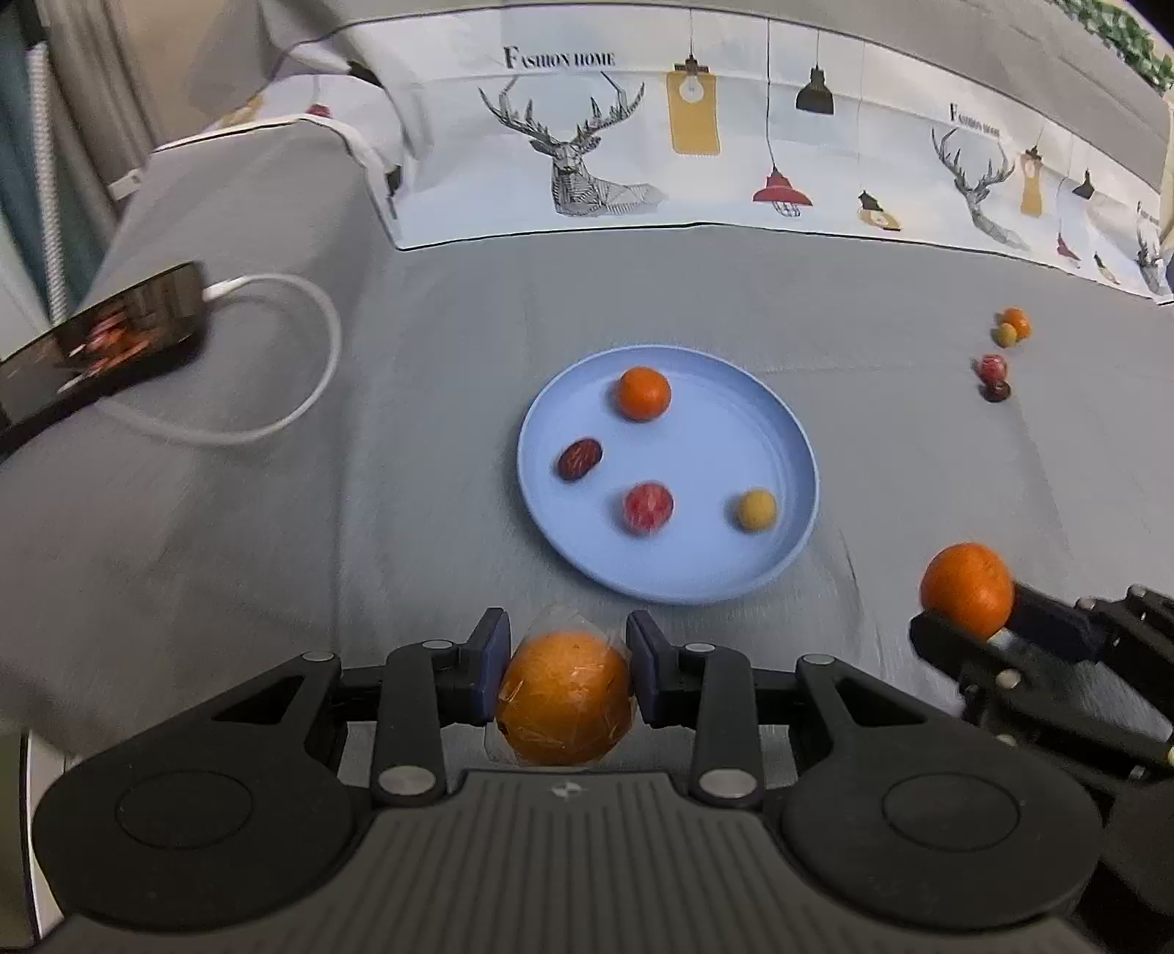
Query: If the robot was trying to centre the phone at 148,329, did its aim overshoot to the left?
[A] no
[B] yes
Result: [A]
Query: If the items were numbered upward starting from the bottom of the picture, which of the phone or the small orange at 968,584 gets the larger number?
[A] the small orange
[B] the phone
Result: [B]
Query: If they were matching objects, which would take up more pixels in this wrist-camera shot, the red round fruit at 650,501 or the phone?
[A] the phone
[B] the red round fruit
Result: [A]
Query: If the phone got shoved toward the red round fruit at 650,501, would it move to the right from the camera's view?
[A] no
[B] yes
Result: [B]
Query: Suppose a person claims the red round fruit at 650,501 is closer to the lens than the small orange at 968,584. Is that person right or wrong?
[A] right
[B] wrong
Result: [B]
Query: Towing the phone and the small orange at 968,584 away from the lens together, is the phone the trailing one?
[A] yes
[B] no
Result: [B]
